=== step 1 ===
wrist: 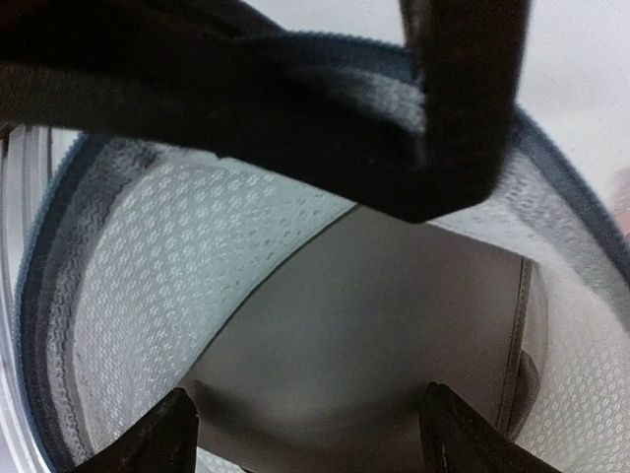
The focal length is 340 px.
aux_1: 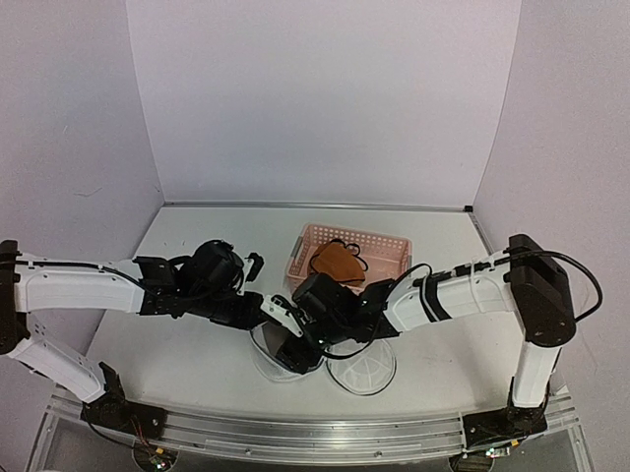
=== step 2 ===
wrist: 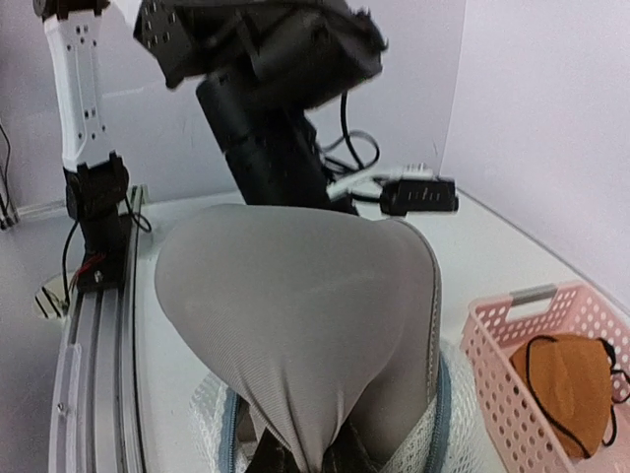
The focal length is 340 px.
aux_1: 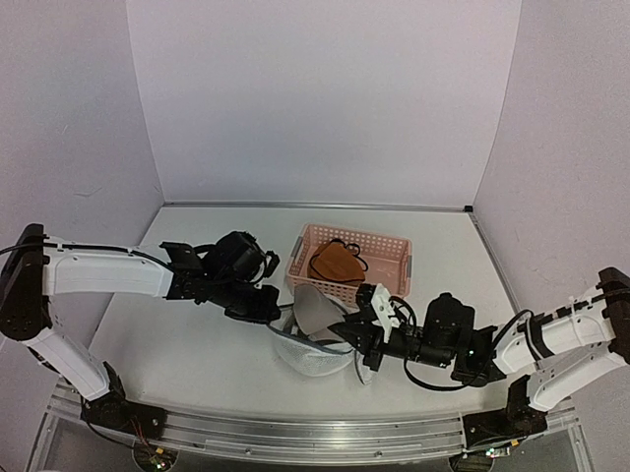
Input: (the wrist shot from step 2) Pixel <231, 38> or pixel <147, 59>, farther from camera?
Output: Pixel <147, 59>.
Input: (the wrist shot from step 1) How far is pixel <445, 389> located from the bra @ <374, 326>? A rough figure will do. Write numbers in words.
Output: Three centimetres.
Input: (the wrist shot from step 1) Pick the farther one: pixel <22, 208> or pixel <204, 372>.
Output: Pixel <22, 208>.
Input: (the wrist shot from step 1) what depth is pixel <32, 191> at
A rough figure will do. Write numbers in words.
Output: Eighteen centimetres.
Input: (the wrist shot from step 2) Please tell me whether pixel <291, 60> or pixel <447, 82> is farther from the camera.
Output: Pixel <447, 82>.
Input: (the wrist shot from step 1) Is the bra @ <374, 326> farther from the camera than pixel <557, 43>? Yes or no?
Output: No.
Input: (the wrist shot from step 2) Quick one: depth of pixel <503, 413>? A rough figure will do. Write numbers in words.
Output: Twenty-four centimetres.
